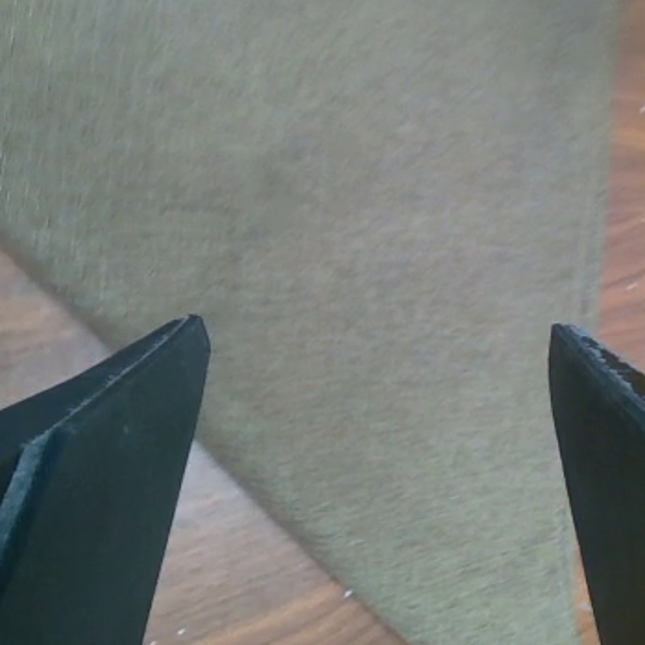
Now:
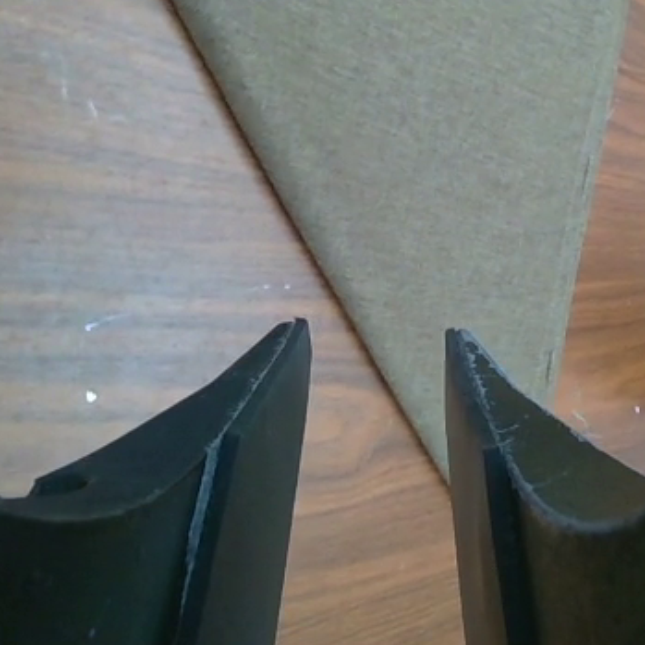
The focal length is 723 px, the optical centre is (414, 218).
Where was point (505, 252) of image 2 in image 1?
[452, 486]
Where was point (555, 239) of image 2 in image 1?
[515, 444]
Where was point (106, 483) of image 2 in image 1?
on the gripper
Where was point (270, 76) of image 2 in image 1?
hidden
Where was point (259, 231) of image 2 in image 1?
hidden
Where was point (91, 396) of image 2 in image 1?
out of view
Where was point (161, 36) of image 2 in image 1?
out of view
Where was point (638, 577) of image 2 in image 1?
on the gripper
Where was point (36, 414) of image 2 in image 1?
out of view
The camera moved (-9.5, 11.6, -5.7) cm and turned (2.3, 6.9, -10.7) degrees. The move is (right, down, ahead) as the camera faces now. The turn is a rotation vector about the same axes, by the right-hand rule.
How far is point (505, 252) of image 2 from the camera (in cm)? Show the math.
Same point in image 1: (452, 486)
Lens distortion: small
With the camera's turn undone = (452, 486) rotated by (-2.3, -6.9, 10.7) degrees = (311, 515)
Disparity in y = 515 - 252 = 263 px
Pixels from centre = 515 - 218 = 297 px
Depth = (focal length * move down - pixels from centre * move ahead) / disparity = (723 * 11.6 - 297 * (-5.7)) / 263 = (8386.8 - (-1692.9)) / 263 = 10079.7 / 263 = 38.3 cm
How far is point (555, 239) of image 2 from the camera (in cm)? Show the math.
Same point in image 1: (515, 444)
Lens distortion: small
With the camera's turn undone = (515, 444) rotated by (-2.3, -6.9, 10.7) degrees = (382, 482)
Disparity in y = 482 - 239 = 243 px
Pixels from centre = 482 - 218 = 264 px
Depth = (focal length * move down - pixels from centre * move ahead) / disparity = (723 * 11.6 - 264 * (-5.7)) / 243 = (8386.8 - (-1504.8)) / 243 = 9891.6 / 243 = 40.7 cm
